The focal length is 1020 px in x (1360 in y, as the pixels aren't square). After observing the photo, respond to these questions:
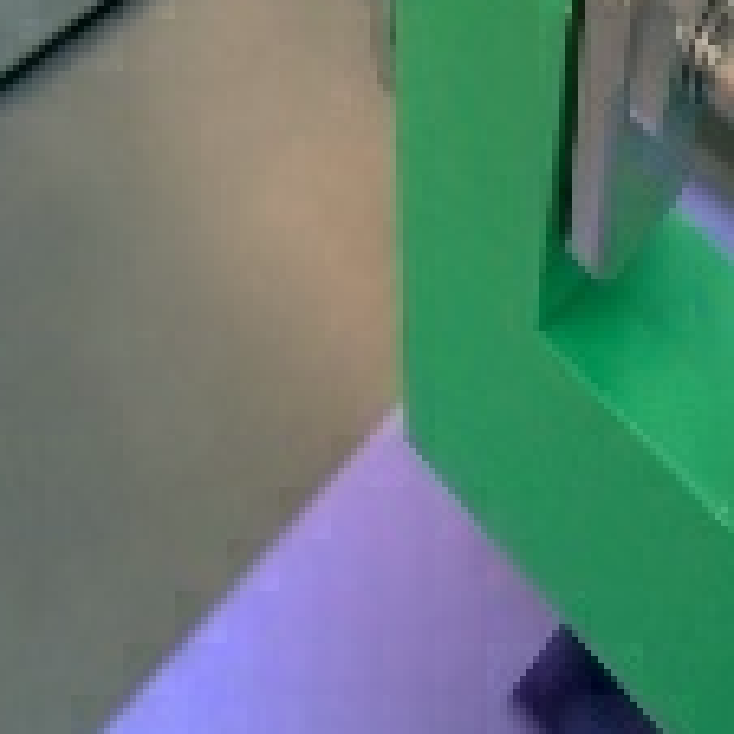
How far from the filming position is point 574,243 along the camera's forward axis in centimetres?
13.5

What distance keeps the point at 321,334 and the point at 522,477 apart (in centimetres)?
19.3

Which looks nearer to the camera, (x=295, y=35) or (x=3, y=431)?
(x=3, y=431)

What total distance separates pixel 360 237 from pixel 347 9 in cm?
9.9

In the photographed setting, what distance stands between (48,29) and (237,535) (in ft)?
0.66

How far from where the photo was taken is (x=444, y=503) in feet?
0.85

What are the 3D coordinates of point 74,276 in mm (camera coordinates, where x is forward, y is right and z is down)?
(379, -105, -25)

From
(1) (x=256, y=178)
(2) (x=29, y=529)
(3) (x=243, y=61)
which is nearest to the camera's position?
(2) (x=29, y=529)

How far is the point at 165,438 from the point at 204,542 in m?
0.03

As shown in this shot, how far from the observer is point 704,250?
0.513 feet

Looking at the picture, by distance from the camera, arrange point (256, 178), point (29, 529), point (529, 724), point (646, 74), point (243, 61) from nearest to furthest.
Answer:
point (646, 74), point (529, 724), point (29, 529), point (256, 178), point (243, 61)

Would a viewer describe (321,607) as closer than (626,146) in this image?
No

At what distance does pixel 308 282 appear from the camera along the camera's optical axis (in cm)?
36.8

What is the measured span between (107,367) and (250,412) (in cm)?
5.3

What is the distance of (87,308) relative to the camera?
0.37m

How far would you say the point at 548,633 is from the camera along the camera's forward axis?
24.2 centimetres

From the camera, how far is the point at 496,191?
0.14 m

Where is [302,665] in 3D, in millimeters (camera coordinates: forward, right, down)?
(244, -15, 53)

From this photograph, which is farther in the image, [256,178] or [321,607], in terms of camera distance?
[256,178]

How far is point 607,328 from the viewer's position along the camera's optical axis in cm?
14.9

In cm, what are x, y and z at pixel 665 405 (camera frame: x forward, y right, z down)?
(14.3, 4.3, 0.4)

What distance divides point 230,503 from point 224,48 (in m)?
0.17

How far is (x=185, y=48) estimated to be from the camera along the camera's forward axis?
0.43m
